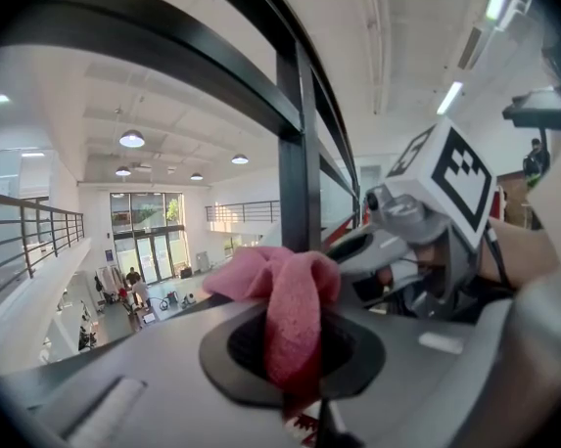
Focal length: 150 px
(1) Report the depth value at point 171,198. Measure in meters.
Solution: Approximately 6.137 meters
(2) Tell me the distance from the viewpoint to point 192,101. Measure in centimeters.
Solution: Approximately 261.9 centimeters
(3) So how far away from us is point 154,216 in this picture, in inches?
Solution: Approximately 217.6 inches
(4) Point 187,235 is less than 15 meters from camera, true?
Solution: Yes
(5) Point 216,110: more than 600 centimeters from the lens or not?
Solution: No
